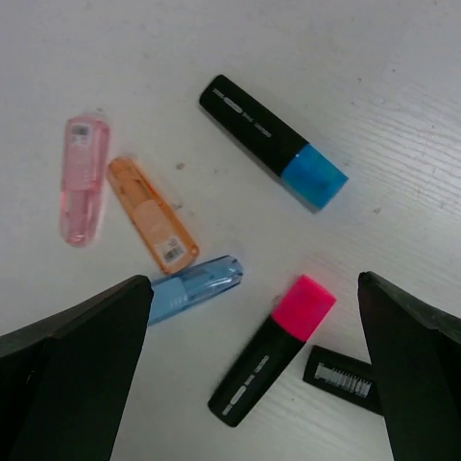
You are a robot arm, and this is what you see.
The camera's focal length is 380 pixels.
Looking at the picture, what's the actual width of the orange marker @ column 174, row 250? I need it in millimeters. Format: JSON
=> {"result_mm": 24}
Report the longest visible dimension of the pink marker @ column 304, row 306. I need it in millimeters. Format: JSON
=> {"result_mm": 103}
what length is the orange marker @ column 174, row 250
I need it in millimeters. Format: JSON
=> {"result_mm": 86}
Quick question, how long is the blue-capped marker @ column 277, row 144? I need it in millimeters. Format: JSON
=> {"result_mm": 104}
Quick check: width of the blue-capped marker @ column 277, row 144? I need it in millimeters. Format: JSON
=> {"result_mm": 26}
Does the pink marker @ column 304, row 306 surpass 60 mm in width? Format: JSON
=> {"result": false}
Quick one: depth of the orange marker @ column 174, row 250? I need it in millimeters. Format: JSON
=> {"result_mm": 237}
